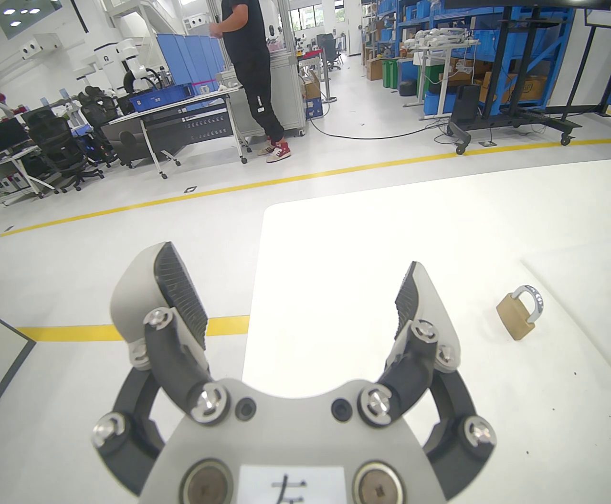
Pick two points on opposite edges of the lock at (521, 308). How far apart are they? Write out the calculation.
True size ≈ 4.3 cm
Edges: (511, 292), (533, 328)
Apparent size = √((533 − 511)² + (328 − 292)²) = 42 px
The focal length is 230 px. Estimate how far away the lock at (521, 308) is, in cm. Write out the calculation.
Distance from the camera = focal length × true size / apparent size = 230 × 4.3 / 42 = 23.5 cm
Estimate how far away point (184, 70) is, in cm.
469.4
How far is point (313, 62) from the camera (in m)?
4.24
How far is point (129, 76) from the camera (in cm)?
256.6
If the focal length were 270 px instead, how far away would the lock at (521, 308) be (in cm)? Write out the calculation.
Distance from the camera = focal length × true size / apparent size = 270 × 4.3 / 42 = 27.6 cm
